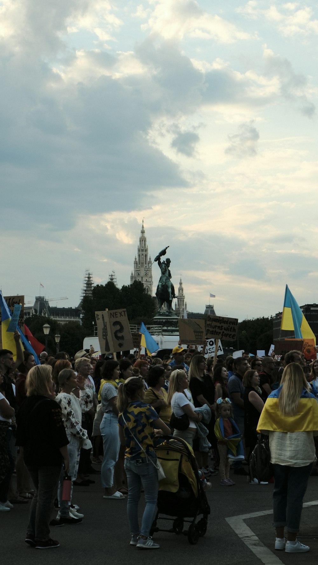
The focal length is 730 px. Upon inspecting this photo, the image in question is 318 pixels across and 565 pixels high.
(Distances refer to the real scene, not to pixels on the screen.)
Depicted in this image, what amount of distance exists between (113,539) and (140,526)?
0.58 metres

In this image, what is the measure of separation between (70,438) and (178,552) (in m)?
2.14

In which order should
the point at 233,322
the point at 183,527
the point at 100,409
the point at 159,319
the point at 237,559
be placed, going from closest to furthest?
the point at 237,559 → the point at 183,527 → the point at 100,409 → the point at 233,322 → the point at 159,319

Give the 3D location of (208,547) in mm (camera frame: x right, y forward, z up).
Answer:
(472, 6969, -2545)

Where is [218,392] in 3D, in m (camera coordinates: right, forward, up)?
(0.96, 11.76, -1.78)

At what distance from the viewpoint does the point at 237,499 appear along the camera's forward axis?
31.3ft

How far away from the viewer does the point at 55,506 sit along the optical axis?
896 centimetres

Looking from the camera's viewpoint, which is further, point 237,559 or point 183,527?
point 183,527

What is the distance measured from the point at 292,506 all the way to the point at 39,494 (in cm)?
236

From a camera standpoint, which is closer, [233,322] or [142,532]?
[142,532]

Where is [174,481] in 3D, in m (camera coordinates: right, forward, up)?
(0.16, 7.16, -1.97)

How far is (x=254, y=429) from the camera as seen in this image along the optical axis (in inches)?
439

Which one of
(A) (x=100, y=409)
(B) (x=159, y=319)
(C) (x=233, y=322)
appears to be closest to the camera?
(A) (x=100, y=409)

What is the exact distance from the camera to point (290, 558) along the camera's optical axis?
6.46m

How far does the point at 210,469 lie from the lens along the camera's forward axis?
1184 centimetres

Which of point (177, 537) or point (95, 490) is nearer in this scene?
point (177, 537)

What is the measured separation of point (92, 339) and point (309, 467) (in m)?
41.9

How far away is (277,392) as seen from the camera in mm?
6883

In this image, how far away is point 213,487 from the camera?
10.4 metres

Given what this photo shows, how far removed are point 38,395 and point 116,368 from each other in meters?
2.68

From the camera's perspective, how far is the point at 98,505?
9180 mm

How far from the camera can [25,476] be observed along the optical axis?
966 cm

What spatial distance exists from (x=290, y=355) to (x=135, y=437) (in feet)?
12.7
